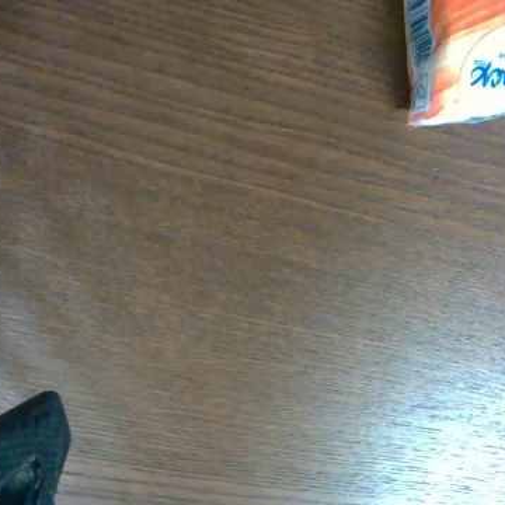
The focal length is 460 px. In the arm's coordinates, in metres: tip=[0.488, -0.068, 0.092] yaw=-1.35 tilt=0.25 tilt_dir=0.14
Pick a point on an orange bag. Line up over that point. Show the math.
Orange bag: at (494, 48)
Going straight down, the gripper lands at: (287, 284)
Offset right in the image ≈ 0.063 m
Offset up in the image ≈ 0.086 m
Image right, in the arm's axes = (cos(yaw), sin(yaw)) = (cos(-1.35), sin(-1.35)) = (0.219, -0.976)
Image up, in the arm's axes = (-sin(yaw), cos(yaw)) = (0.976, 0.219)
Move = offset right × image right + offset up × image up = 0.063 × (0.219, -0.976) + 0.086 × (0.976, 0.219) = (0.098, -0.043) m
New position = tip + move = (0.488, -0.068) + (0.098, -0.043) = (0.586, -0.111) m
Length of the move = √(0.098² + (-0.043)²) = 0.107 m
Lined up before moving (within 0.02 m)? 0.107 ≥ 0.02, so no
